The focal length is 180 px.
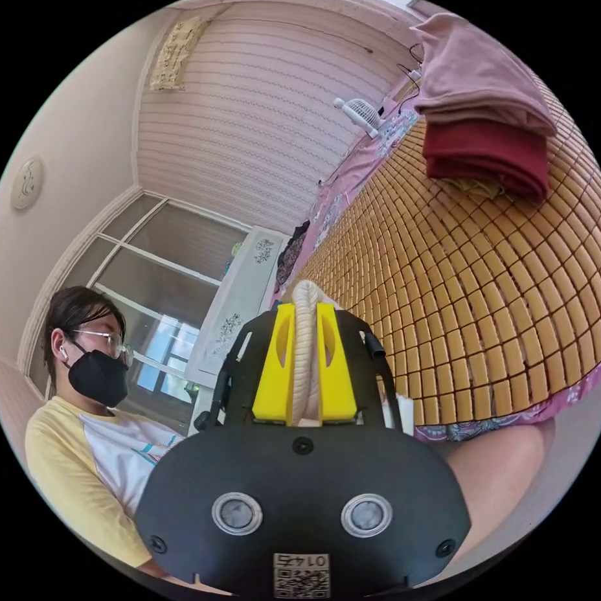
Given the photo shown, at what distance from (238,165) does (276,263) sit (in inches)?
49.82

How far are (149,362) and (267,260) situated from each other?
1.632 metres

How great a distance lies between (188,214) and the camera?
2147mm

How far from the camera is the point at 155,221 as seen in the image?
1.883m

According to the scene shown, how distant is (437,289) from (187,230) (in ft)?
8.689

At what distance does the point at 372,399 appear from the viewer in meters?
0.060

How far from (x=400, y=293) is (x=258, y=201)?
2.258 metres

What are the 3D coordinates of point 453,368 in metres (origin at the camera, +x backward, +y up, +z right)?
(-0.187, -0.094, 0.209)

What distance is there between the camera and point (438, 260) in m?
0.268

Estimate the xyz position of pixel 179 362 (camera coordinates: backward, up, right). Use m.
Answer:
(-1.410, -0.571, -1.122)

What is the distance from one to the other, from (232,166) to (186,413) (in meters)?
2.661

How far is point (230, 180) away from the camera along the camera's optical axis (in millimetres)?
1859

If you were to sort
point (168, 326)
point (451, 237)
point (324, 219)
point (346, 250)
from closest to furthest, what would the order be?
point (451, 237) < point (346, 250) < point (324, 219) < point (168, 326)

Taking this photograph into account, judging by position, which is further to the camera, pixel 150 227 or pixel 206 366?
pixel 150 227

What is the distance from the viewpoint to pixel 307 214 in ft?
6.236

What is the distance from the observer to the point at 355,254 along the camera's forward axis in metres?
0.594

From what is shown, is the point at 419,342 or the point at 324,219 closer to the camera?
the point at 419,342

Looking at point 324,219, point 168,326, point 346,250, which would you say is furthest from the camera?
point 168,326

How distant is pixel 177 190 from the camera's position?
1.947 meters

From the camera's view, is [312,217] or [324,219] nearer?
[324,219]

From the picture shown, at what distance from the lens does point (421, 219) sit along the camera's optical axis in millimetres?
334

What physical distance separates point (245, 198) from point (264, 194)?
272mm

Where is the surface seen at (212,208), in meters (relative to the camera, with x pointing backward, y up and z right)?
(-2.201, 1.280, -1.242)
